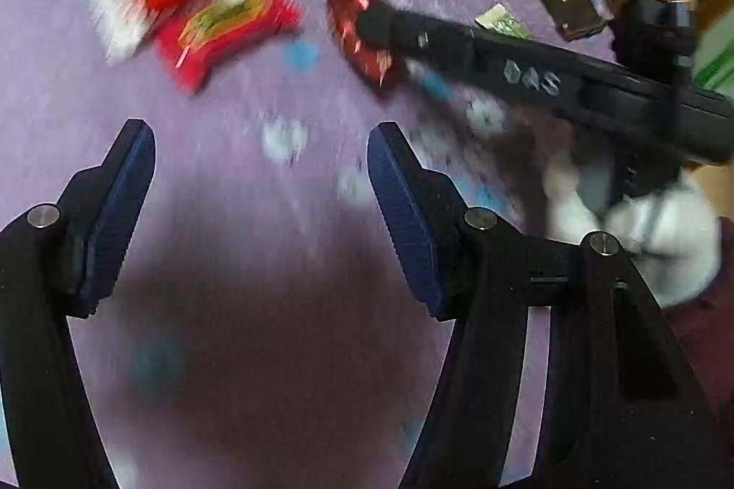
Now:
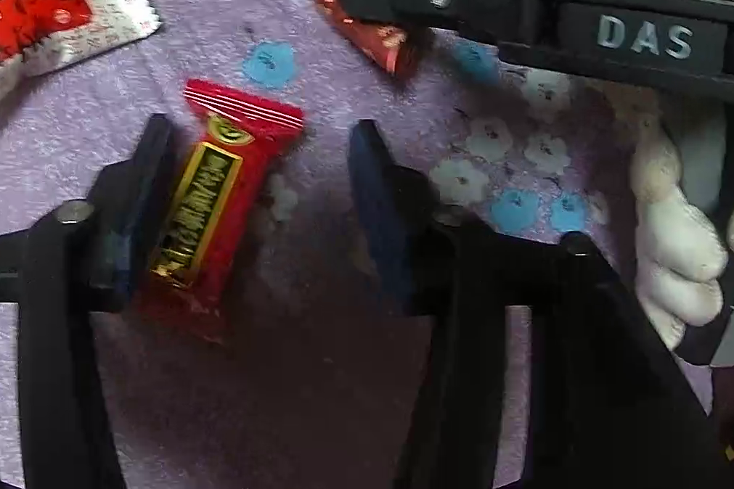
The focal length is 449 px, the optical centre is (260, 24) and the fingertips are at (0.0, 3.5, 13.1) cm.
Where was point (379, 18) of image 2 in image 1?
[380, 44]
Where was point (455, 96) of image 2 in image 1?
[418, 106]
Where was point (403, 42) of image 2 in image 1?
[390, 60]
